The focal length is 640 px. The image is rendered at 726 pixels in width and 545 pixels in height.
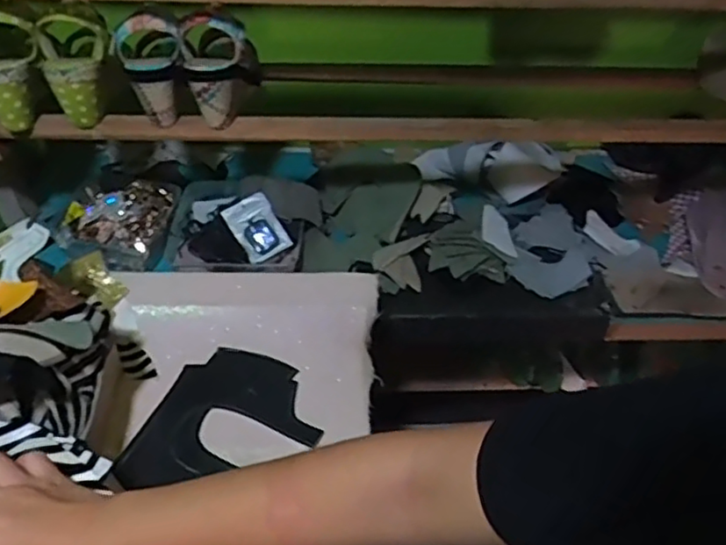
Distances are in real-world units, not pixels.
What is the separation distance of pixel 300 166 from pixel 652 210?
0.65 metres

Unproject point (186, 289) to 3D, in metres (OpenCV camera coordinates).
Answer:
(-0.220, 0.021, 0.802)

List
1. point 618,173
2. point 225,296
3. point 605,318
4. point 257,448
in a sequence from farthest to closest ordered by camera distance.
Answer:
point 618,173, point 605,318, point 225,296, point 257,448

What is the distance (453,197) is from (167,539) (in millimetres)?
813

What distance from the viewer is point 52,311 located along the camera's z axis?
579mm

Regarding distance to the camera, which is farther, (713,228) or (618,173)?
(618,173)

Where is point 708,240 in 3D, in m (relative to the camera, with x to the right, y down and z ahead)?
(0.559, -0.051, 1.017)

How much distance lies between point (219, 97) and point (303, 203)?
11.28 inches

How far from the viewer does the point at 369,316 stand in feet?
2.60

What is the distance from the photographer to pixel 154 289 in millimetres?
802

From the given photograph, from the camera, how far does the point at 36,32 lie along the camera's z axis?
2.562 feet

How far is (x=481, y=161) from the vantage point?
3.611 ft

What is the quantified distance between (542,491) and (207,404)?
0.46 m

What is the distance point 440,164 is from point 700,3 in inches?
22.39

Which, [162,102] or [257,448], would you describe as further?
[162,102]

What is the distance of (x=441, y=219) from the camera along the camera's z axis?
1.07 metres

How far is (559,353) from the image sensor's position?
1.27 meters

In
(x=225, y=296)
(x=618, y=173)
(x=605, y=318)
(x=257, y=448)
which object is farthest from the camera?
(x=618, y=173)

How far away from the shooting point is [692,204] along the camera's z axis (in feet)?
3.51

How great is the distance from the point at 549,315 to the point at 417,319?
0.20m

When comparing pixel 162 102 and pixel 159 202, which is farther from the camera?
pixel 159 202

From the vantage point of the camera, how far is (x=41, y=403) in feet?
1.81

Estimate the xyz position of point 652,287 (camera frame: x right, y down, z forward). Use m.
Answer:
(0.450, 0.023, 0.981)
